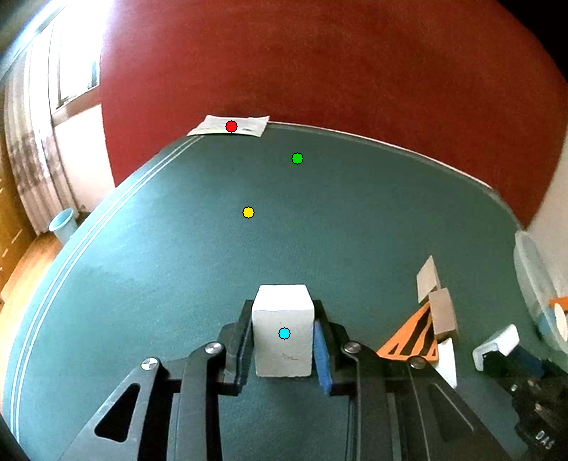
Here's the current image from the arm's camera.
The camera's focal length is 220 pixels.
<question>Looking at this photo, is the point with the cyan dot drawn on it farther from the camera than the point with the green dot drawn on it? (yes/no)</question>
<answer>no</answer>
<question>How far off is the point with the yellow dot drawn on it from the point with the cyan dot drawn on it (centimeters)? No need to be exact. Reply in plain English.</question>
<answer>The distance from the point with the cyan dot drawn on it to the point with the yellow dot drawn on it is 13 centimetres.</answer>
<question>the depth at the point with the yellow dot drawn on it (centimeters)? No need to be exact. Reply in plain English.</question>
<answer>The camera's distance to the point with the yellow dot drawn on it comes out to 20 centimetres.</answer>
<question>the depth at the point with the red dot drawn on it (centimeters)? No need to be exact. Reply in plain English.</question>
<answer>From the lens, the point with the red dot drawn on it is about 36 centimetres away.</answer>
